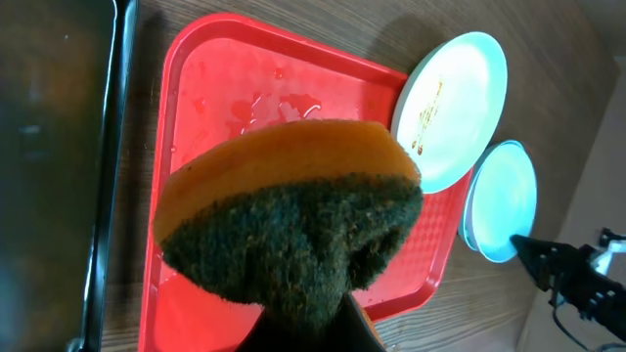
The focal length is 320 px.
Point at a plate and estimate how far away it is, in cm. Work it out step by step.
Location: (501, 208)
Opposite edges: (487, 257), (520, 144)
Size in pixels = sqrt((520 - 487)^2 + (257 - 144)^2) = 118 px
Physical size ≈ 19.4 cm
Depth = focal length * physical size / size in pixels = 320 * 19.4 / 118 = 52.6 cm
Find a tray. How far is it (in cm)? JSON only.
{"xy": [252, 77], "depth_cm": 24.8}
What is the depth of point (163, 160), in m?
0.223
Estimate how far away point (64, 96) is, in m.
0.187
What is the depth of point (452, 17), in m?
0.362
